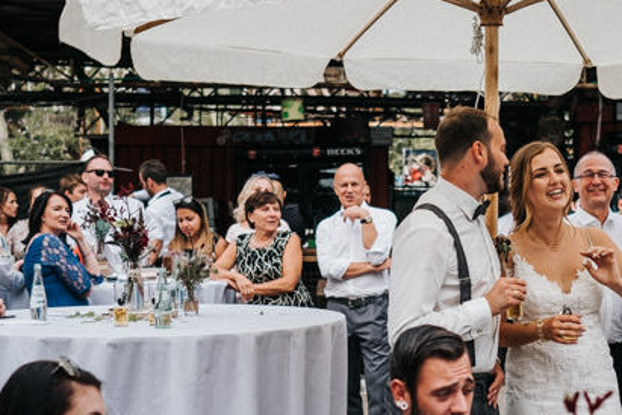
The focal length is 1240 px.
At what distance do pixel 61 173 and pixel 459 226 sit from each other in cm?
1343

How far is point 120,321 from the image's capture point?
224 inches

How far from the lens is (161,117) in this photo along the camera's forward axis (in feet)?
91.3

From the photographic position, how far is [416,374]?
324 cm

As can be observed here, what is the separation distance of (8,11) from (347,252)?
393 inches

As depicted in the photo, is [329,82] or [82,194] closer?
[82,194]

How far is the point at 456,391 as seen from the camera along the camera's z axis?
3.19 metres

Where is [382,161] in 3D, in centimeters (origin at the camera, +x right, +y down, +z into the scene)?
(111, -71, 1935)

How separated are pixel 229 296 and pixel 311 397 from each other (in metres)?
3.68

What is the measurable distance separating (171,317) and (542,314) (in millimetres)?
1832

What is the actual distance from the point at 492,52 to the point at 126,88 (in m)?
16.3

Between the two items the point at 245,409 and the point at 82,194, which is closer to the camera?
the point at 245,409

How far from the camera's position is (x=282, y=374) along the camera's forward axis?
5.26 m

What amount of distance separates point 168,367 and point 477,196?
145cm

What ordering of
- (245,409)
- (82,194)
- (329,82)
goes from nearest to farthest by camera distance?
(245,409)
(82,194)
(329,82)

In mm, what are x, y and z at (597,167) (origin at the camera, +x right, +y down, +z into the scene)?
(1712, -243, 7339)

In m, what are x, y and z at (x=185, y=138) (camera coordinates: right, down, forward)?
(-2.01, -1.10, 20.50)

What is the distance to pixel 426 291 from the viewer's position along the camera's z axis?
4.28 m

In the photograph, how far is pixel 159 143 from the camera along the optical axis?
20.4 m

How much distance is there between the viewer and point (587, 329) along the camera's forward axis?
4657mm

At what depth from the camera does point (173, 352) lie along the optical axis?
4.98 m

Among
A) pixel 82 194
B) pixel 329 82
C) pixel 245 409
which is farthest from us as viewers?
pixel 329 82
